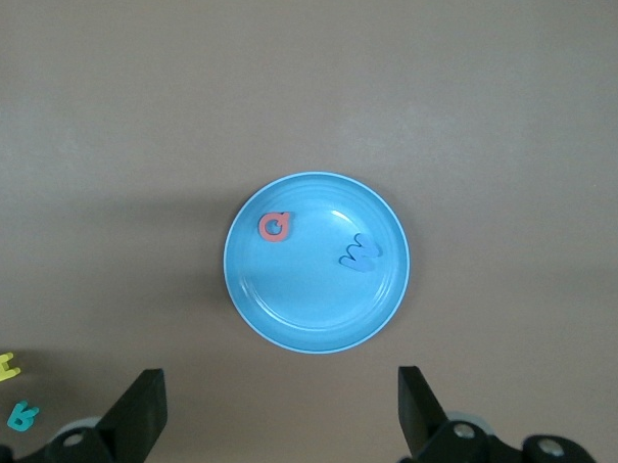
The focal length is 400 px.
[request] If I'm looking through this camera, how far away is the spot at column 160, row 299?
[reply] It's 46 cm away.
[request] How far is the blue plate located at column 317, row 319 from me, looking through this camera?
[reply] About 44 cm from the camera.
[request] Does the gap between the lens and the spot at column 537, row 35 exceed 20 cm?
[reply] yep
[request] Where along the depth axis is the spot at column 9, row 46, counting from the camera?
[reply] I'd estimate 43 cm.
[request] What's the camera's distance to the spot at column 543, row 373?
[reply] That's 45 cm.
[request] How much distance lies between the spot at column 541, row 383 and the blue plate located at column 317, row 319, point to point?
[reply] It comes to 27 cm.
